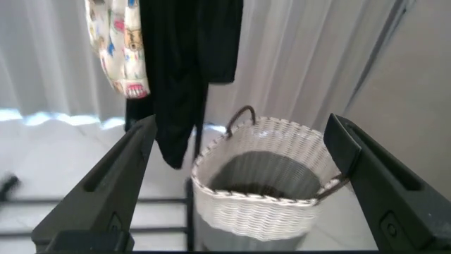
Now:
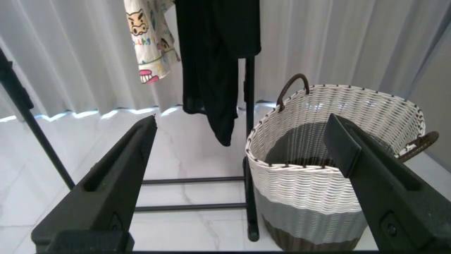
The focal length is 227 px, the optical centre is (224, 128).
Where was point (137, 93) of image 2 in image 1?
[74, 101]
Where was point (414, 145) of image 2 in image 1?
[337, 180]
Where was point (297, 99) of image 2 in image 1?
[244, 129]
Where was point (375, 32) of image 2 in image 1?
[311, 75]
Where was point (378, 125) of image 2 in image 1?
[310, 158]
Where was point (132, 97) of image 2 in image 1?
[68, 104]
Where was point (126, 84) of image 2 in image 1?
[64, 89]
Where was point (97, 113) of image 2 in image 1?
[20, 118]
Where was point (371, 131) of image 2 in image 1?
[304, 163]
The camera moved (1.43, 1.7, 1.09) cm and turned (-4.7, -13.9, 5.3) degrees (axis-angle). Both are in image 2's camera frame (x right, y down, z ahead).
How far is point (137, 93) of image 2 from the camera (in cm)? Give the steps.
In image 1: (74, 101)
Lens distortion: small
Corrected for the turn = (74, 101) rotated by (4.7, 13.9, -5.3) degrees = (140, 96)
Disparity in x = 140 - 137 = 3 px, too small to triangulate
Estimated depth: about 138.3 cm
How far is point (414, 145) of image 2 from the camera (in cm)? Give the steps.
In image 1: (337, 180)
Lens distortion: too large to triangulate
Estimated depth: about 45.7 cm
